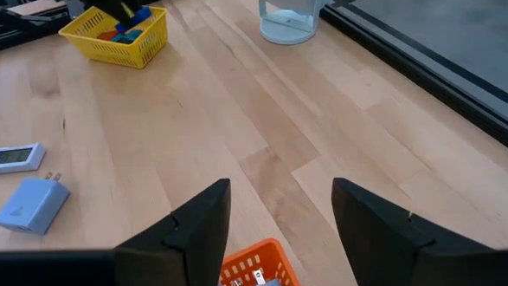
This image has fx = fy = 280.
To reach the yellow tray near (x=131, y=55), which is stationary, would the orange tray near (x=264, y=257) move closer to the camera or farther from the camera?
[A] closer
[B] farther
B
Is the yellow tray near (x=131, y=55) on the left-hand side of the gripper?
[A] No
[B] Yes
B
Toward the orange tray near (x=264, y=257), does the yellow tray near (x=131, y=55) need to move up or down in the image?
[A] up
[B] down
B
Does the distance from the fingertips to the white charger block near (x=28, y=213), in a straight line, come to more than 76 cm?
[A] Yes
[B] No
B
